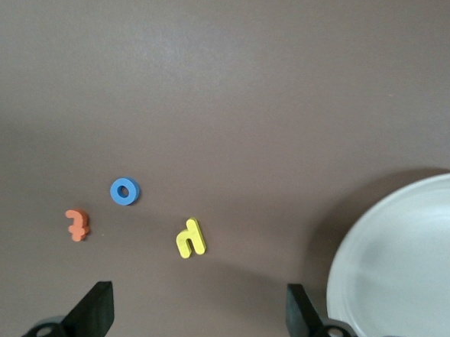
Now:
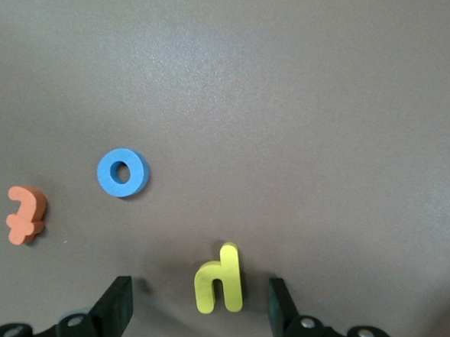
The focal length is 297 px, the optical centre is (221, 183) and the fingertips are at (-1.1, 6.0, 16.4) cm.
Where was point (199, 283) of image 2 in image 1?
[179, 242]
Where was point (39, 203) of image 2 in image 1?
[83, 217]
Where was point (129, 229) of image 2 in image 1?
[135, 221]
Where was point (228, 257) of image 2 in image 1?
[191, 226]
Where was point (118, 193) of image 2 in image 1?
[124, 203]
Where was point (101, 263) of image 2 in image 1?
[126, 242]
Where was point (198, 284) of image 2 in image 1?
[178, 243]
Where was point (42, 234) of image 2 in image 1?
[89, 233]
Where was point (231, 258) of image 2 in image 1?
[193, 226]
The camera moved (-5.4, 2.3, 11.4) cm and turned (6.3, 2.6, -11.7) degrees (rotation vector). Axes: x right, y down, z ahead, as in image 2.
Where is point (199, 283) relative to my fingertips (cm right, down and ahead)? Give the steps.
In image 1: (179, 242)
Lens distortion: small
With the camera's turn undone = (179, 242) rotated by (-6.3, -2.6, 11.7) degrees = (149, 266)
Shift in x = 149 - 199 = -50 px
Pixels from centre = 149 - 221 = -72 px
Depth = (focal length * move right - pixels from centre * move ahead) / shift = (297 * (-5.4) - (-72) * 11.4) / (-50) = (-1603.8 - (-820.8)) / (-50) = -783 / (-50) = 15.7 cm
Right of the camera = (x - centre x) * depth / focal length = (199 - 221) * 15.7 / 297 = -1.2 cm
Down from the camera = (y - centre y) * depth / focal length = (283 - 183) * 15.7 / 297 = 5.3 cm
From the fingertips = (right, down, depth) - fingertips = (-1.2, 5.3, 15.7) - (-1.1, 6.0, 16.4) = (-0.1, -0.7, -0.7) cm
Between the fingers? yes
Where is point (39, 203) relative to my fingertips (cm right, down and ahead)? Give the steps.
In image 1: (83, 217)
Lens distortion: small
With the camera's turn undone = (83, 217) rotated by (-6.3, -2.6, 11.7) degrees = (57, 220)
Shift in x = 57 - 39 = 18 px
Pixels from centre = 57 - 221 = -164 px
Depth = (focal length * move right - pixels from centre * move ahead) / shift = (297 * (-5.4) - (-164) * 11.4) / 18 = (-1603.8 - (-1869.6)) / 18 = 265.8 / 18 = 14.8 cm
Right of the camera = (x - centre x) * depth / focal length = (39 - 221) * 14.8 / 297 = -9.1 cm
Down from the camera = (y - centre y) * depth / focal length = (203 - 183) * 14.8 / 297 = 1.0 cm
From the fingertips = (right, down, depth) - fingertips = (-9.1, 1.0, 14.8) - (-1.1, 6.0, 16.4) = (-8.0, -5.0, -1.6) cm
Between the fingers? no
